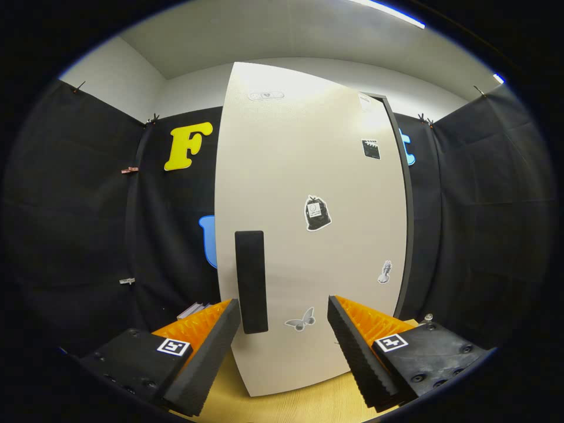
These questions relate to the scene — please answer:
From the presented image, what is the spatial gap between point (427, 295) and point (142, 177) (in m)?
1.82

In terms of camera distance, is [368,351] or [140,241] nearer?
[368,351]

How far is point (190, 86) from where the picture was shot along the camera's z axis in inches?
41.24

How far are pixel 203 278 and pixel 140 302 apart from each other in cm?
47.2

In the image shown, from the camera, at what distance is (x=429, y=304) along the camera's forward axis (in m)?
0.77

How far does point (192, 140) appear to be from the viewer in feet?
2.96

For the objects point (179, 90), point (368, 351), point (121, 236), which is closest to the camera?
point (368, 351)

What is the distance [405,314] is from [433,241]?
1.675ft

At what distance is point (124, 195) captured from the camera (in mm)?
794

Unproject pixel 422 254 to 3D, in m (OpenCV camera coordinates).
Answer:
(0.768, 0.261, 0.826)

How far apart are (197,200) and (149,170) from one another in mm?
391

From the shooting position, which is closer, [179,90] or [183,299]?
[183,299]

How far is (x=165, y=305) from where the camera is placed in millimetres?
747

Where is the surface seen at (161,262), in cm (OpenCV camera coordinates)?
(-59.8, 28.6, 79.2)

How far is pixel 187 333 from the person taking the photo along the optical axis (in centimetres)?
8.1

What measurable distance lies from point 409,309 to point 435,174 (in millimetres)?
909

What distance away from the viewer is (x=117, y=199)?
0.74 m

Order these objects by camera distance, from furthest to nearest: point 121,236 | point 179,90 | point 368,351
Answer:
point 179,90, point 121,236, point 368,351

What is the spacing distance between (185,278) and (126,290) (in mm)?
395

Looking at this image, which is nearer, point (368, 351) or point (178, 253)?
point (368, 351)

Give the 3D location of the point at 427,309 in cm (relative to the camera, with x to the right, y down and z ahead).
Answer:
(88.7, 66.6, 75.5)

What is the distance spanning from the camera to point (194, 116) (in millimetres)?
935

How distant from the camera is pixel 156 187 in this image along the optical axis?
2.829 feet
